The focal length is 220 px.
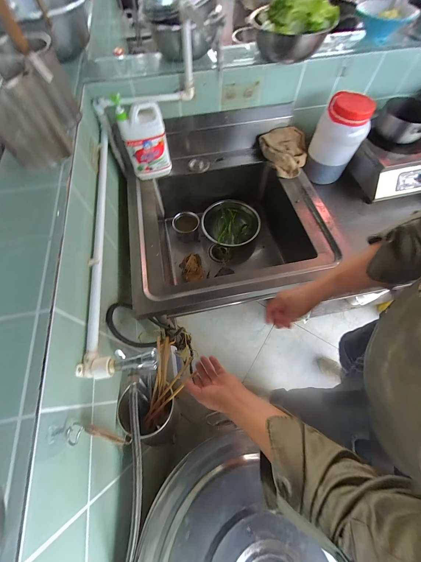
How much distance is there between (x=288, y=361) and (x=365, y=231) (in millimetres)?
837

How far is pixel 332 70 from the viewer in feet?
2.62

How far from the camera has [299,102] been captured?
2.794 feet

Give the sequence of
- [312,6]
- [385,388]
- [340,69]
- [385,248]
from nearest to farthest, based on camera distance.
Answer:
[385,388] → [385,248] → [312,6] → [340,69]

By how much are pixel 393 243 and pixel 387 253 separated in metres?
0.02

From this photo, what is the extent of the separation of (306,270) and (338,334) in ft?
2.88

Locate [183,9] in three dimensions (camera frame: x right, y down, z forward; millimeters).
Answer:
(-71, -701, 567)

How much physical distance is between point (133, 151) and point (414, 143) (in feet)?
3.34

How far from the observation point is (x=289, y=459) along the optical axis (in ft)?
1.01

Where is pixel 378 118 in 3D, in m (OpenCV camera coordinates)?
(0.657, -0.636, 0.859)

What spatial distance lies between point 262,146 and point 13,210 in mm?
853

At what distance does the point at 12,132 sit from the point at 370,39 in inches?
42.55

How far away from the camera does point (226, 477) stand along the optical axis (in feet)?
1.46

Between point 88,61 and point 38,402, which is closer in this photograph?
point 38,402

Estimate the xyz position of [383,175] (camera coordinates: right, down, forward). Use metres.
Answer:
(0.637, -0.388, 0.806)

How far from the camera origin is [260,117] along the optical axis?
33.20 inches

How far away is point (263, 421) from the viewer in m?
0.38

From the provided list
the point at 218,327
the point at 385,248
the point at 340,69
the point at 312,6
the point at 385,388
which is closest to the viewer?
the point at 385,388

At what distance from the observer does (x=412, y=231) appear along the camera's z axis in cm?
35.0

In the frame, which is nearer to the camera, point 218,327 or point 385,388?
point 385,388

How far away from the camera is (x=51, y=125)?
1.524 ft

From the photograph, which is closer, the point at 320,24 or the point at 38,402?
the point at 38,402

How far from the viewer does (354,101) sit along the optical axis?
740 millimetres
